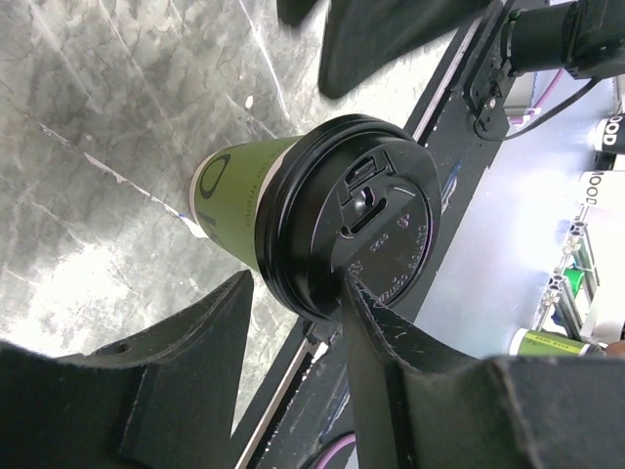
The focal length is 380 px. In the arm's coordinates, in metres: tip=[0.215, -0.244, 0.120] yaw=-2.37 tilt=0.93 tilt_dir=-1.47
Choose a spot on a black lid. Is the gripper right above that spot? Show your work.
Black lid: at (350, 202)
Spot straight below the gripper: (296, 282)
Offset right in the picture: about 0.012 m
Offset up in the picture: about 0.032 m
Picture right, in the arm's axes = (cos(yaw), sin(yaw)) = (cos(-2.37), sin(-2.37)) = (-0.717, -0.697)
Picture up, in the arm's axes = (-sin(yaw), cos(yaw)) = (0.697, -0.717)
Move = offset right * picture right + offset up * picture up = 0.012 * (-0.717, -0.697) + 0.032 * (0.697, -0.717) = (0.014, -0.031) m
New position = tip + move = (0.215, -0.244) + (0.014, -0.031) = (0.229, -0.275) m
Distance to move = sqrt(0.014^2 + (-0.031)^2) = 0.034 m
Lined up (within 0.02 m)? 0.034 >= 0.02, so no
